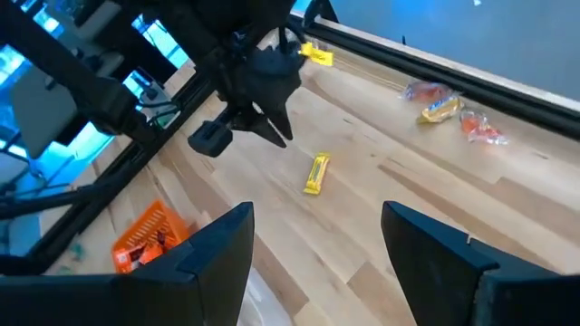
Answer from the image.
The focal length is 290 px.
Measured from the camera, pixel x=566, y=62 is 115cm away.
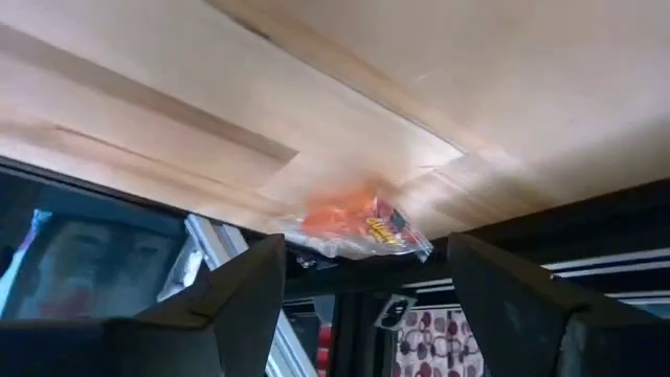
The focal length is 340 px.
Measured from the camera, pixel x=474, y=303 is 9cm away.
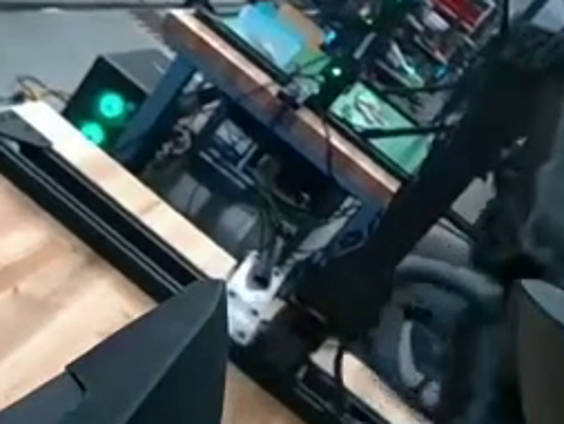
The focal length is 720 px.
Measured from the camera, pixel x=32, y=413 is 7cm away.
